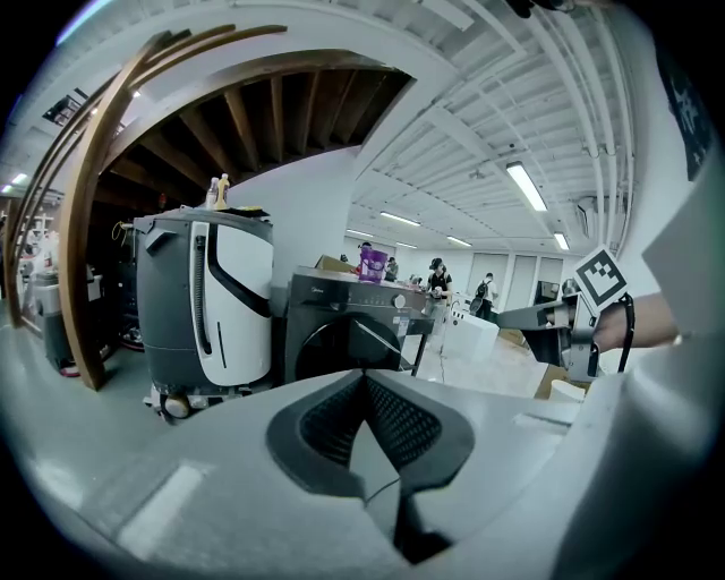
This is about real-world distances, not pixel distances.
How long would a straight line from the spot at pixel (331, 214) to the spot at pixel (482, 184) be?
8.0 feet
the spot at pixel (264, 210) further from lens than the spot at pixel (477, 240)
Answer yes or no.
No
Depth ordering question: the spot at pixel (482, 184) in front of the spot at pixel (205, 341) relative to the camera? Answer yes or no.
No
Note to self: check how much farther the spot at pixel (455, 230) is from the camera than the spot at pixel (426, 153).
8.9 feet
